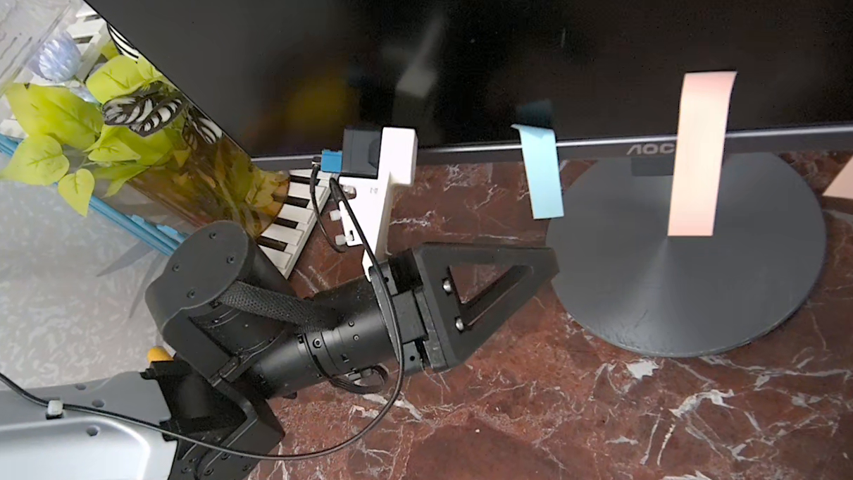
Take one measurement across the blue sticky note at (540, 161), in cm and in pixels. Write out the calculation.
True span ≈ 6.0 cm
Edge pixels: (532, 127), (554, 217)
Span in the image = √((554 - 532)² + (217 - 127)²) = 93 px
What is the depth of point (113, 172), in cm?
49.2
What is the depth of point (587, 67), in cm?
22.8
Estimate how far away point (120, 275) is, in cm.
65.4
